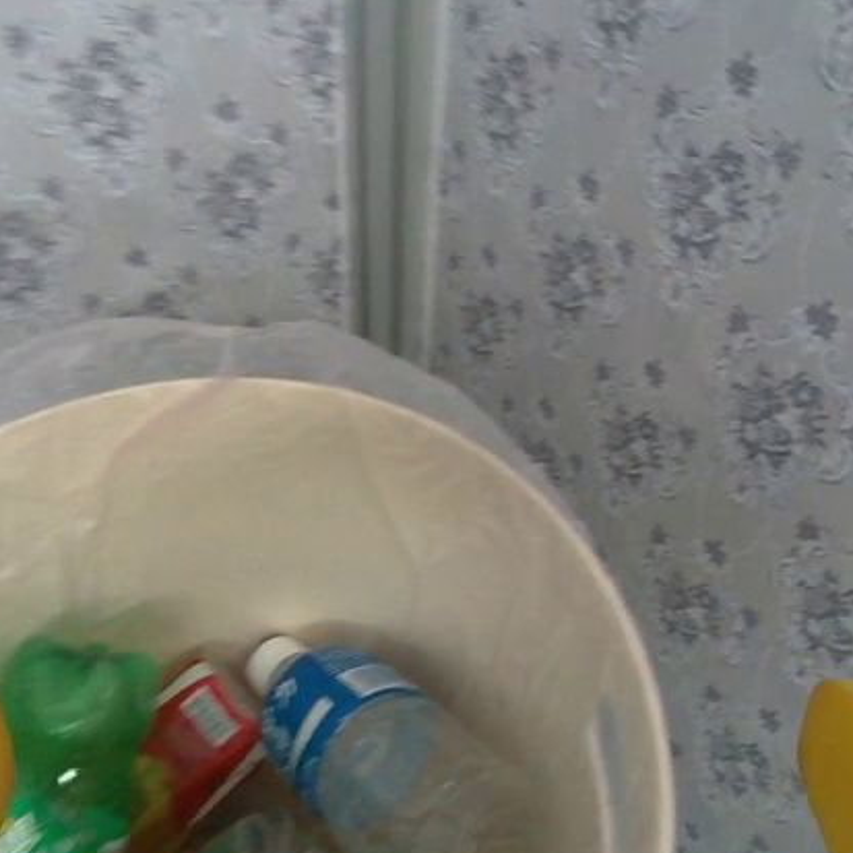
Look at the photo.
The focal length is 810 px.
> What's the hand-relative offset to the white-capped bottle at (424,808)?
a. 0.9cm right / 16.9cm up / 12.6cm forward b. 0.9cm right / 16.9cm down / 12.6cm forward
b
